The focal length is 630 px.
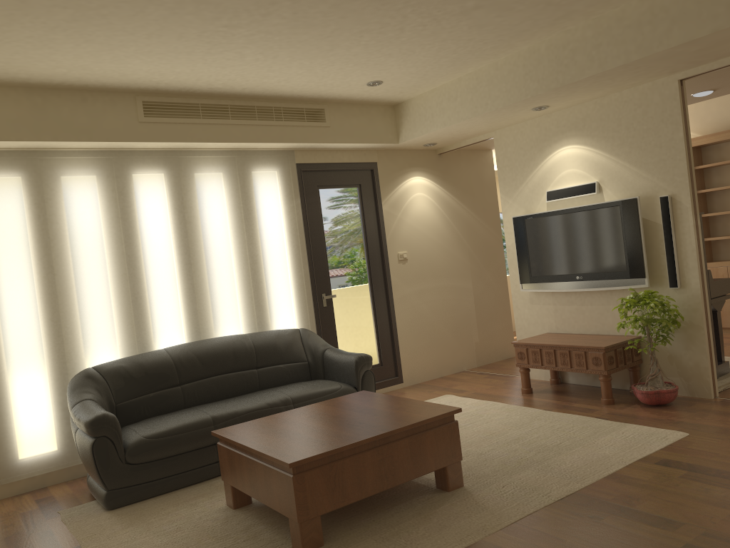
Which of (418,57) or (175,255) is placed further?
(175,255)

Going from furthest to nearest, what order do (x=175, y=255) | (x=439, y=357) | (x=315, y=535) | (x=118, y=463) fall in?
(x=439, y=357)
(x=175, y=255)
(x=118, y=463)
(x=315, y=535)

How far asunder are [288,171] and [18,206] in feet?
7.82

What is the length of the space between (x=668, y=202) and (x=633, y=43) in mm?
1370

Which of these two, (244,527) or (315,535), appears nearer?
(315,535)

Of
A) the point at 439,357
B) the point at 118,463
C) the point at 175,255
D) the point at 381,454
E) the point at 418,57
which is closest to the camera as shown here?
the point at 381,454

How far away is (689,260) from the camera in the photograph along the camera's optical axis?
16.6 feet

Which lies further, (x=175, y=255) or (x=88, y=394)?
(x=175, y=255)

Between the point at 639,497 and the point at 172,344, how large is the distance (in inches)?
150

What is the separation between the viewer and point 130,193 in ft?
17.5

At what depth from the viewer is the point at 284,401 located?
4.91 meters

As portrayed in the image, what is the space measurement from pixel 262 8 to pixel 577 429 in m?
3.62

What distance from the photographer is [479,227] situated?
769 centimetres

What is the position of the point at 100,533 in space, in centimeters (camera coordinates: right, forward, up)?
(-159, 380, -156)

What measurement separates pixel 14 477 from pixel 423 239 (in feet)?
14.8

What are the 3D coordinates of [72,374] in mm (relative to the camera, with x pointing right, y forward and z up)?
(-2313, 4996, -792)

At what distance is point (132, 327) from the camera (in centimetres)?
528

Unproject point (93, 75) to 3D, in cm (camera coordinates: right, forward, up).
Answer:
(-197, 459, 144)

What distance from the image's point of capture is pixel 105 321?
516 centimetres

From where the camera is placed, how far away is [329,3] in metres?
3.82

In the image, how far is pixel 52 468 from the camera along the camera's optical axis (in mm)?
4881

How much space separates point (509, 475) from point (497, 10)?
120 inches

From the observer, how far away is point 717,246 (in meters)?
8.03
